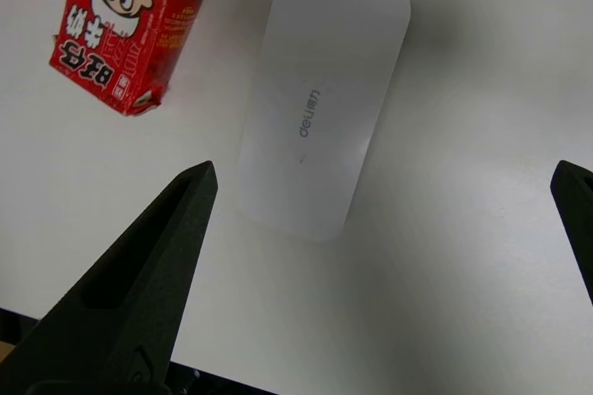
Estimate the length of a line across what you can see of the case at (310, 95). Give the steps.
Real span ~ 7.1 cm
Edges: (254, 79), (378, 116)
Span in pixels = sqrt((378 - 254)**2 + (116 - 79)**2) = 129 px
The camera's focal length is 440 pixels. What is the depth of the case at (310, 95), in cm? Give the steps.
Depth = focal length * real span / span in pixels = 440 * 7.1 / 129 = 24.2 cm
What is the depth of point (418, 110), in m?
0.23
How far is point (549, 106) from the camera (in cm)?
22.0
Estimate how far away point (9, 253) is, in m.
0.31
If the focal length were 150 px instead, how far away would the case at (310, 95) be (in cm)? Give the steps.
Depth = focal length * real span / span in pixels = 150 * 7.1 / 129 = 8.3 cm
